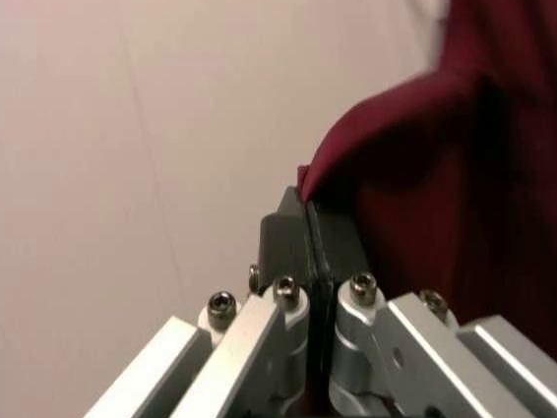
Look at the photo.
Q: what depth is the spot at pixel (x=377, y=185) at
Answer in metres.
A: Somewhere near 0.140 m.
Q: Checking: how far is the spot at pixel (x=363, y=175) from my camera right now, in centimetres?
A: Its depth is about 13.9 cm.
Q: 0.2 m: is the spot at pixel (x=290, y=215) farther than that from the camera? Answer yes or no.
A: No.
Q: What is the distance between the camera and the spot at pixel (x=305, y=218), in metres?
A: It's about 0.135 m away.
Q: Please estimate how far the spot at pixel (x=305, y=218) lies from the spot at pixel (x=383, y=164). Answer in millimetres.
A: I get 38 mm.
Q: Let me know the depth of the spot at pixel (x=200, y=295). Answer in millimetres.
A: I'd say 541 mm.
